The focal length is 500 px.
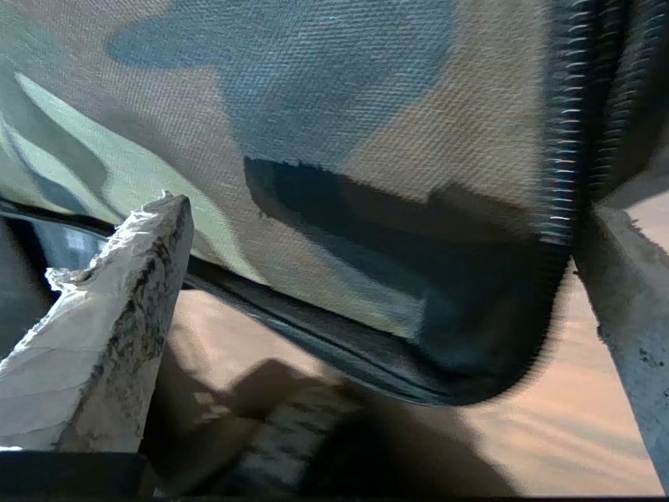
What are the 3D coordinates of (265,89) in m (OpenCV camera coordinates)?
(-0.017, -0.040, 0.124)

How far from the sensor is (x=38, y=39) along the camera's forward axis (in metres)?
0.171

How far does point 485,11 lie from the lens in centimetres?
8.9

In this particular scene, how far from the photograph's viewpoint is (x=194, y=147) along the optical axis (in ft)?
0.474

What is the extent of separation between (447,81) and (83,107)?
0.132 metres

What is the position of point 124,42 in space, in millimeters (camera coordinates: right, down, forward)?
(-61, -61, 145)

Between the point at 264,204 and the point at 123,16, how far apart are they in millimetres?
67

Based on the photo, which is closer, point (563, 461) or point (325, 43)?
point (325, 43)

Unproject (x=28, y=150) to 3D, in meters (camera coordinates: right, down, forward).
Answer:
(-0.135, -0.044, 0.221)

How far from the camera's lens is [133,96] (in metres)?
0.151

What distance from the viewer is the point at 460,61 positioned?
3.80 inches

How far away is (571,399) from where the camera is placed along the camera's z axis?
1.091 ft

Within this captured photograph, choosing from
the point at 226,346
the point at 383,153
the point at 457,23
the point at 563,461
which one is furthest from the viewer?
the point at 226,346

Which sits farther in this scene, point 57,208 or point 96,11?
point 57,208

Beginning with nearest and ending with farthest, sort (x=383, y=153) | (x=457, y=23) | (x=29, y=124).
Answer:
1. (x=457, y=23)
2. (x=383, y=153)
3. (x=29, y=124)

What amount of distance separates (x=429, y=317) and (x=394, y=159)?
45mm

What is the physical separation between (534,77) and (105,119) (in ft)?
0.451

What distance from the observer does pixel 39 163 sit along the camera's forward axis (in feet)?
0.727

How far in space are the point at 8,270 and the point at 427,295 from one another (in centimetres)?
63.5

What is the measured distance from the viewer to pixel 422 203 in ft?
0.388

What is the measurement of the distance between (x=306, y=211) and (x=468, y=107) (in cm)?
5.2

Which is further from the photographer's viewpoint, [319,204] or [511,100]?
[319,204]

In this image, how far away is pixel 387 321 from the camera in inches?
5.77
